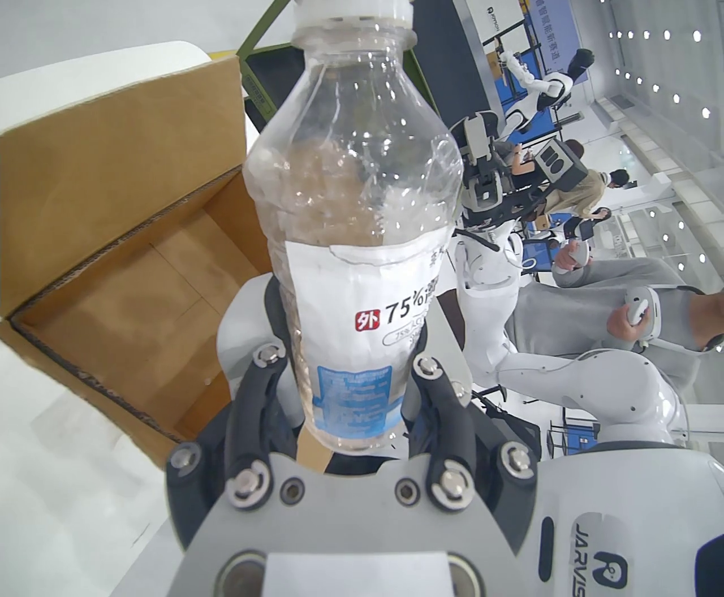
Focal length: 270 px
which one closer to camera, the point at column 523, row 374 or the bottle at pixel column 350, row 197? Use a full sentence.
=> Depth-wise, of the point at column 523, row 374 and the bottle at pixel column 350, row 197, the nearer is the bottle at pixel column 350, row 197.
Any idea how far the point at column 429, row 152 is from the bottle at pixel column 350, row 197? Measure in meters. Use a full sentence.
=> The direct distance between the point at column 429, row 152 and the bottle at pixel column 350, row 197 works out to 0.023 meters.
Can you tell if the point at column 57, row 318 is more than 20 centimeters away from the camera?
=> Yep
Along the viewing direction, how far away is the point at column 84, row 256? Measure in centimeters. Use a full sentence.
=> In this image, the depth of the point at column 84, row 256 is roughly 23.4 centimeters.
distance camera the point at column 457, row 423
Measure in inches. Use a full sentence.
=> The estimated depth of the point at column 457, row 423 from the camera is 2.8 inches.
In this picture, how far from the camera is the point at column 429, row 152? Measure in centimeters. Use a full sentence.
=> The camera is separated from the point at column 429, row 152 by 6.7 centimeters.
